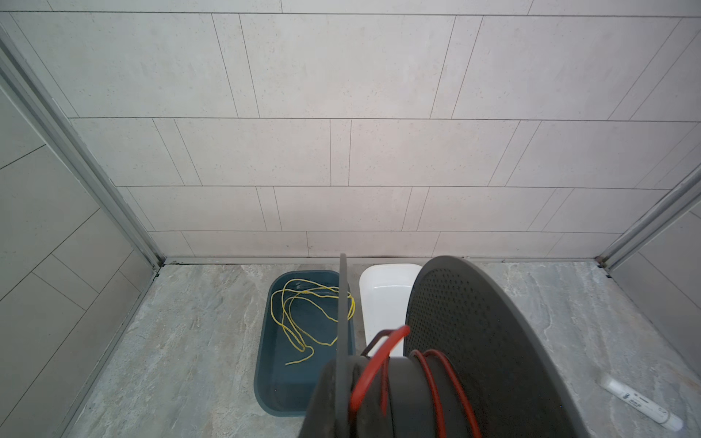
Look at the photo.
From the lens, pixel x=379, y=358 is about 0.079 m away.
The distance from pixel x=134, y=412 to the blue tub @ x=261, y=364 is 0.229 m.
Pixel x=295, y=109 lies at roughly 0.415 m from the camera.
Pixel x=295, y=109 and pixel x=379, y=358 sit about 0.418 m from each other.
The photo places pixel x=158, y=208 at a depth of 0.553 m.
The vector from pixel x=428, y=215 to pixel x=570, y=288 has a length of 0.377 m.
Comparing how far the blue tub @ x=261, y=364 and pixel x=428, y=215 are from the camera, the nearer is the blue tub @ x=261, y=364.
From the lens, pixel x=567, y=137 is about 0.446 m away.
